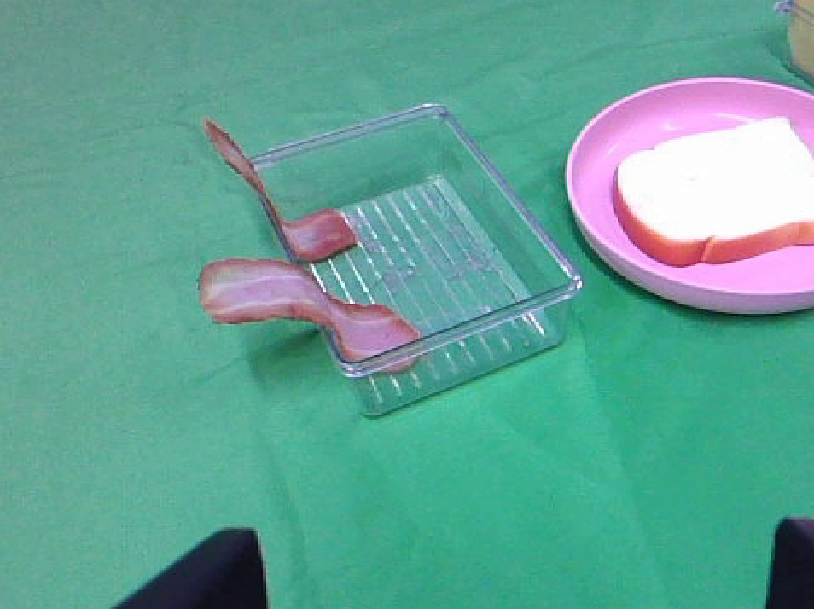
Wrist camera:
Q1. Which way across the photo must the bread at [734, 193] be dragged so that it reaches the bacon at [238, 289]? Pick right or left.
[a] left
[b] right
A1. a

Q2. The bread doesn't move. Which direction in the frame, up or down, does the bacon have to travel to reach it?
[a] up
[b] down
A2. a

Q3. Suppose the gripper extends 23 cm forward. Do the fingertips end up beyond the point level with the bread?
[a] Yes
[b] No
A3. b

